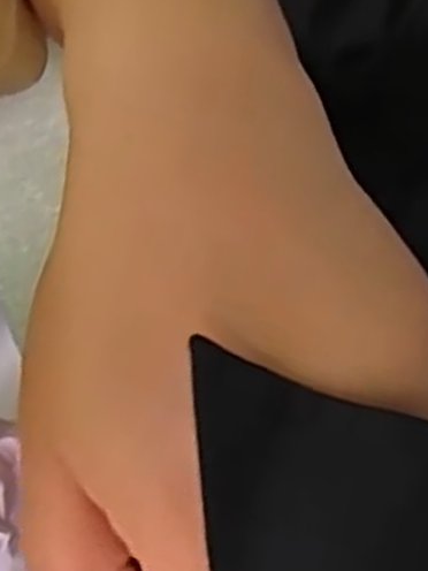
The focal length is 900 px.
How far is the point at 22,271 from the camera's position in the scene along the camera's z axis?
1.453 ft

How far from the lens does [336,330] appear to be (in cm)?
16.9

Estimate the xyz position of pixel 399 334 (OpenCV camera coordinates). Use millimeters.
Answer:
(35, 9, 175)

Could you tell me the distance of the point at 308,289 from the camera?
0.558 feet

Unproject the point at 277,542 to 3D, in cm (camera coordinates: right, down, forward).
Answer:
(1.0, 3.9, 15.1)

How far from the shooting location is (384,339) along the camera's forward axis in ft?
0.565

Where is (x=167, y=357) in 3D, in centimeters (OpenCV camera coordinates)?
(-0.8, 1.2, 16.1)

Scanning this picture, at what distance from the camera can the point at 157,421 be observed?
6.46 inches

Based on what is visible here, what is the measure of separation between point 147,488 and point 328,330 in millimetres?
42

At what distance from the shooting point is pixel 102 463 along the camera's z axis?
0.170m

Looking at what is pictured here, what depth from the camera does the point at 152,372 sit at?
0.162 m

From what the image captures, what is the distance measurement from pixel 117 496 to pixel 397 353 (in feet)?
0.187

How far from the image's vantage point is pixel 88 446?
0.558 ft

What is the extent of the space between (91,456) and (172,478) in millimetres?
16

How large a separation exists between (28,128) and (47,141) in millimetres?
14

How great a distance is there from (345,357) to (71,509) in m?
0.056

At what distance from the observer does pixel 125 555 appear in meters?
0.176
